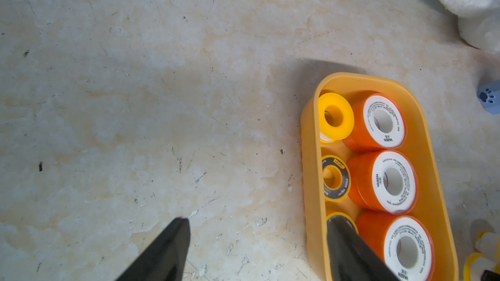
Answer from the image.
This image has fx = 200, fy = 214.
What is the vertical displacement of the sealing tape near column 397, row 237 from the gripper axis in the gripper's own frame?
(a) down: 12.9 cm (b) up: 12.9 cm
a
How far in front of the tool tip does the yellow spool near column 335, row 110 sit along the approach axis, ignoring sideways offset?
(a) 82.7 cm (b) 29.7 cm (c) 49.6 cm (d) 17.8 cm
d
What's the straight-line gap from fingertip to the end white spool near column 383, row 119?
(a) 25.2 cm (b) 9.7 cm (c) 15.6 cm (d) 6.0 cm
a
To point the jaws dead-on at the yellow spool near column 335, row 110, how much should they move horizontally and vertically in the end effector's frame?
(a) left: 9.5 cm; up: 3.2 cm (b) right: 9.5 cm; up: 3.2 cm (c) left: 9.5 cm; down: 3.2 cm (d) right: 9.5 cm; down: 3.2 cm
d
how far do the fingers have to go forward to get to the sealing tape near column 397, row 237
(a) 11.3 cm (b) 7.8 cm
b
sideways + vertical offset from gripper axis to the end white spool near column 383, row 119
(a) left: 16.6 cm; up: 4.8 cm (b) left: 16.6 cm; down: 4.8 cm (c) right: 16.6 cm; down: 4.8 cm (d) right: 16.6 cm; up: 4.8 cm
c
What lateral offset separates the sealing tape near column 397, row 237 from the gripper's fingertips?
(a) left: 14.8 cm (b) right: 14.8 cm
b
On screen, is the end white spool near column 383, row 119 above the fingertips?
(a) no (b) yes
b
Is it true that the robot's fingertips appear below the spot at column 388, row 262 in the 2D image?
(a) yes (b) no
b
